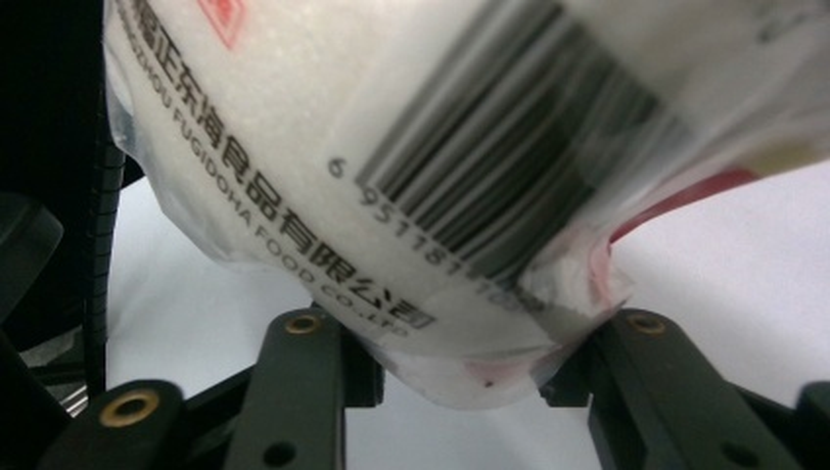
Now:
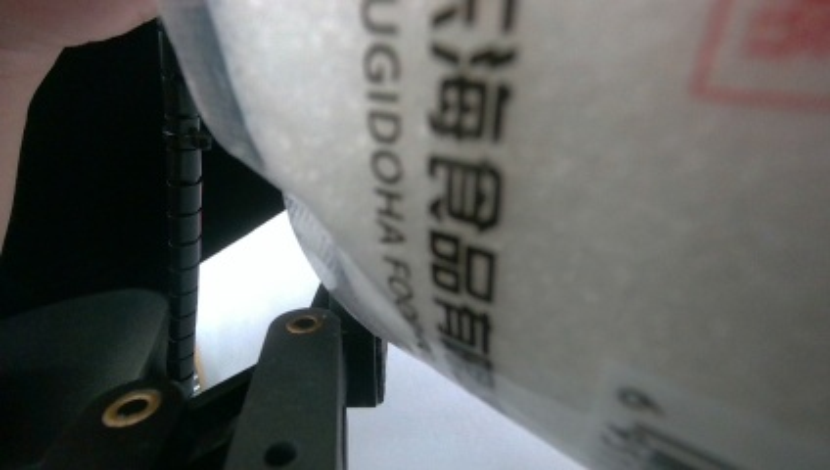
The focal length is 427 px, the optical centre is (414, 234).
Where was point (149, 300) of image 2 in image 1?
[9, 206]
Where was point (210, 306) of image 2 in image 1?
[124, 235]
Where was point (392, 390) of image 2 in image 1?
hidden
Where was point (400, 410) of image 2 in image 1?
hidden
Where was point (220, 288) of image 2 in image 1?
[136, 217]
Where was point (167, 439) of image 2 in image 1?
on the gripper
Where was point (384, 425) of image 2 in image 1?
hidden
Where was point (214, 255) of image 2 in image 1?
[135, 184]
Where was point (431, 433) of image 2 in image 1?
hidden
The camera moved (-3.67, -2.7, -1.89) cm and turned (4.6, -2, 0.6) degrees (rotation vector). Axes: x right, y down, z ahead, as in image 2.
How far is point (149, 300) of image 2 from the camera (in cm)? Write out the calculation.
Match in image 1: (9, 206)
Lens distortion: small
Corrected for the turn = (9, 206) rotated by (-4.6, 2, -0.6) degrees = (37, 245)
Shift in x = 37 − 149 = -112 px
Pixels from centre = 37 − 414 = -377 px
Depth = (focal length × move right − pixels from centre × move ahead) / shift = (427 × (-3.67) − (-377) × (-1.89)) / (-112) = (-1567.09 − 712.53) / (-112) = -2279.62 / (-112) = 20.4 cm
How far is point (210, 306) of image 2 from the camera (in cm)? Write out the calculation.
Match in image 1: (124, 235)
Lens distortion: small
Corrected for the turn = (124, 235) rotated by (-4.6, 2, -0.6) degrees = (144, 272)
Shift in x = 144 − 210 = -66 px
Pixels from centre = 144 − 414 = -270 px
Depth = (focal length × move right − pixels from centre × move ahead) / shift = (427 × (-3.67) − (-270) × (-1.89)) / (-66) = (-1567.09 − 510.3) / (-66) = -2077.39 / (-66) = 31.5 cm
